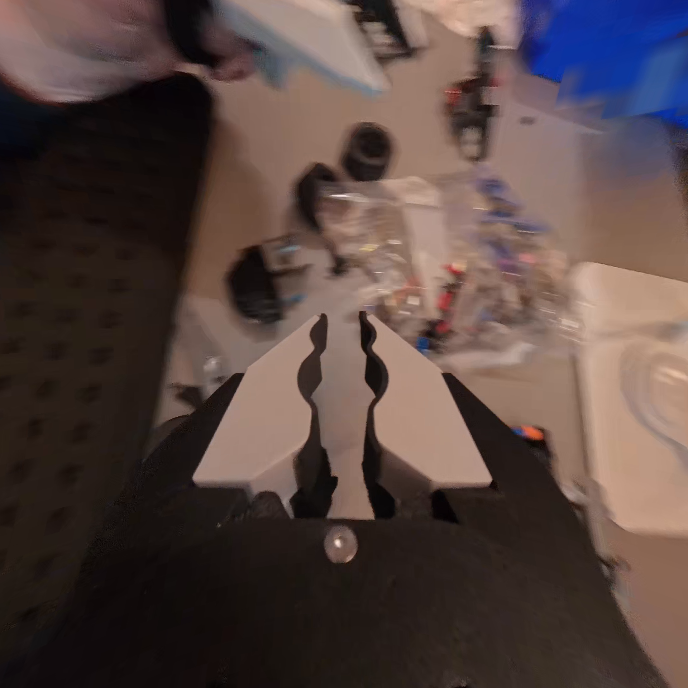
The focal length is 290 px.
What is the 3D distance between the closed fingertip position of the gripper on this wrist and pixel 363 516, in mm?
139

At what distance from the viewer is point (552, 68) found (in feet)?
1.038

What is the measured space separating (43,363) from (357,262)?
0.658ft

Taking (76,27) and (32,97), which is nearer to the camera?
(76,27)

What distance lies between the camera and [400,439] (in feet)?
0.238

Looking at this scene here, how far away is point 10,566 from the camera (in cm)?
14.1

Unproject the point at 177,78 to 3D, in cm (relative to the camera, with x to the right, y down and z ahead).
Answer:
(-12.9, -20.5, 22.3)

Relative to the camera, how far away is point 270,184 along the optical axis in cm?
23.6

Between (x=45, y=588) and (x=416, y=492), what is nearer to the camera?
(x=416, y=492)

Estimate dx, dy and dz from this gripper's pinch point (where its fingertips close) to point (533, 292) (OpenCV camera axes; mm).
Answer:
(162, -29, 95)

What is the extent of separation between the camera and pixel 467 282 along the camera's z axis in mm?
234

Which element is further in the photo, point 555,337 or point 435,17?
point 435,17

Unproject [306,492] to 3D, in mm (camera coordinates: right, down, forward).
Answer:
(-25, 99, 191)

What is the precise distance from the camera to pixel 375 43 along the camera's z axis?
266 mm

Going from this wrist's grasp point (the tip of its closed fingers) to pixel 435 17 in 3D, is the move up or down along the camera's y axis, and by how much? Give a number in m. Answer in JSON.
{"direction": "up", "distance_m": 0.341}

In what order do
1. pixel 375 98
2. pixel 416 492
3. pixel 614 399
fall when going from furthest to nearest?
pixel 375 98, pixel 614 399, pixel 416 492

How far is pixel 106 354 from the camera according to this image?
0.551 ft

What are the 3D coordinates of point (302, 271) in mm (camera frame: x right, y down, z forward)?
(-31, -56, 220)

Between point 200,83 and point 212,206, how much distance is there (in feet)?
0.327

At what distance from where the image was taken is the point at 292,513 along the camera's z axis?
0.616 ft

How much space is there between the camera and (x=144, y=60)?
0.167m

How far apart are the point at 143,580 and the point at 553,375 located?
29.0 centimetres

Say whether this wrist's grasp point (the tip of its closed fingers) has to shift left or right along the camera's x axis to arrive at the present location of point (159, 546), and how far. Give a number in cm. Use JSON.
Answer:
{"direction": "left", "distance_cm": 3.4}

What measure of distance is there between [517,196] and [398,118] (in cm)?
13.7

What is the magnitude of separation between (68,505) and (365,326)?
0.179 metres

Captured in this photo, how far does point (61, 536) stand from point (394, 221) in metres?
0.270

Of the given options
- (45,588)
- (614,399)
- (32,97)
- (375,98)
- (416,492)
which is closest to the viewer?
(416,492)
